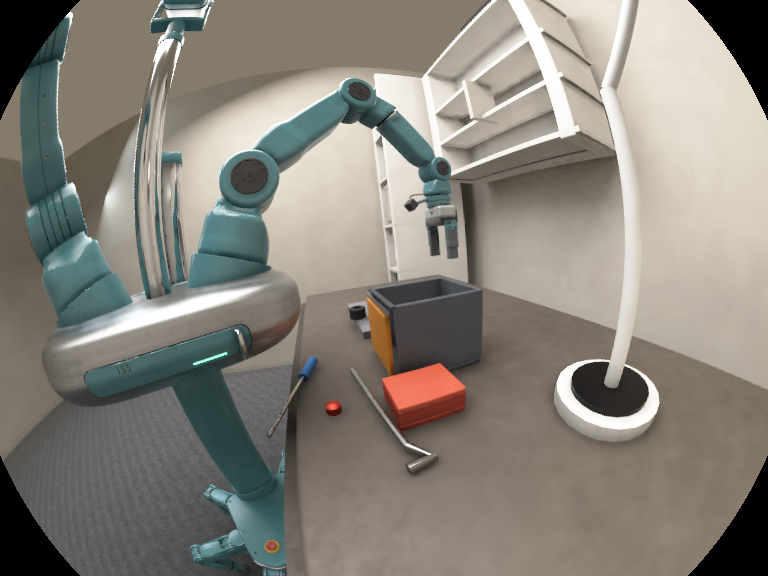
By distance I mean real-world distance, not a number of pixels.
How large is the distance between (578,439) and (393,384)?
300 mm

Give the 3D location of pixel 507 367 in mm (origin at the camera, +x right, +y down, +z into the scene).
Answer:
(251, 161, 453)

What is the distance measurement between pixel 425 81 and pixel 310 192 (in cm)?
127.2

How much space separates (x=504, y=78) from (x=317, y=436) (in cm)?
165.6

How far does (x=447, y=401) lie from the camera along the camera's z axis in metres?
0.342

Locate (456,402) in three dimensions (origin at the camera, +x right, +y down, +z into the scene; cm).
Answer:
(11.1, 17.5, 34.7)

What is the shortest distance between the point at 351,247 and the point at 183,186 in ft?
5.290

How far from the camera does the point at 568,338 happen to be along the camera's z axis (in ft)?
1.660

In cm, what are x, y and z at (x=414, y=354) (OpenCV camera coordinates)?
(5.5, 12.0, 44.3)

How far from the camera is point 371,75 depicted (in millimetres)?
1786

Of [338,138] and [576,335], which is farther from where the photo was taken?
[338,138]

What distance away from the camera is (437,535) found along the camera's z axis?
0.162 metres

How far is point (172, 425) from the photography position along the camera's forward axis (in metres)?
1.140

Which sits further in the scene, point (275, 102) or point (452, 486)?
point (275, 102)

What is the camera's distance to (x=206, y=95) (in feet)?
4.617

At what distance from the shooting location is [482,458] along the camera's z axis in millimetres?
255

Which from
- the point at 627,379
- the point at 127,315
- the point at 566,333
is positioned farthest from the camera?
the point at 566,333

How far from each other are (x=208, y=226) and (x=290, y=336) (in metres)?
1.868

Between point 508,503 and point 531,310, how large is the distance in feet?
2.210

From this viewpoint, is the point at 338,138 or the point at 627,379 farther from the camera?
the point at 338,138

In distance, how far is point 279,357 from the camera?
80.62 inches

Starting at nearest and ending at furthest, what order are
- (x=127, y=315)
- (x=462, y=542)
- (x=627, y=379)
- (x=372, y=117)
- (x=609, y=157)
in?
(x=462, y=542), (x=127, y=315), (x=627, y=379), (x=372, y=117), (x=609, y=157)

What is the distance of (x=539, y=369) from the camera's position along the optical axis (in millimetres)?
419
